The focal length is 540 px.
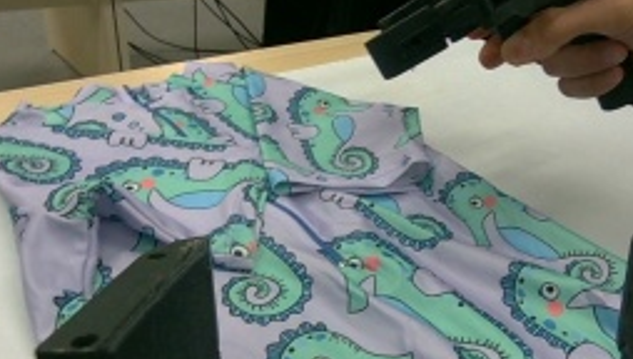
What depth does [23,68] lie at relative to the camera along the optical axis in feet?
6.68

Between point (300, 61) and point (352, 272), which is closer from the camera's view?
point (352, 272)

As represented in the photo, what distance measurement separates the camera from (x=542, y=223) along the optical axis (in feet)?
1.02

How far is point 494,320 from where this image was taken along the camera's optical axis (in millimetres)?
250

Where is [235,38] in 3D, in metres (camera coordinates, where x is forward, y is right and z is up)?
(1.988, -0.275, 0.488)

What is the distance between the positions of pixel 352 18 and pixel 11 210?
134.8 cm

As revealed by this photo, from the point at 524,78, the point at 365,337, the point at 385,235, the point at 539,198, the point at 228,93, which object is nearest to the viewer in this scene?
the point at 365,337

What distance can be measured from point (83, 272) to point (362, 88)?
29.4 cm

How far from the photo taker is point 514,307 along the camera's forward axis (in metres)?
0.26

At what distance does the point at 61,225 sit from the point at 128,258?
0.108 feet

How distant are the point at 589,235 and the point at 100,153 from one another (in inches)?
11.85

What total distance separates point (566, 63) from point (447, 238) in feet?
0.40

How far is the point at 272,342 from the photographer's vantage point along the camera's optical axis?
23.4cm

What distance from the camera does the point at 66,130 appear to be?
0.35 metres

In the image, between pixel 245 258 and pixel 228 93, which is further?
pixel 228 93

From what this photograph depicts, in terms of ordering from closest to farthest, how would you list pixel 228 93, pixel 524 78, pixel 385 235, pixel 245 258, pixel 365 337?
pixel 365 337
pixel 245 258
pixel 385 235
pixel 228 93
pixel 524 78

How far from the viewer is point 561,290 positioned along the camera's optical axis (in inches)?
10.31

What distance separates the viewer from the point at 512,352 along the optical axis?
9.25 inches

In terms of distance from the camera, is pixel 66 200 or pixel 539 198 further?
pixel 539 198

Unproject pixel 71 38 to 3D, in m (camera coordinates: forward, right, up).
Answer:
(1.994, -0.828, 0.474)

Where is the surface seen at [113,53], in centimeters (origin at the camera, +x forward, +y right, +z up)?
(176.7, -61.2, 37.9)

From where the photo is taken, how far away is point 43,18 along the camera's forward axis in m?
2.17

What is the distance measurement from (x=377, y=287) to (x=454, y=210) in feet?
0.31
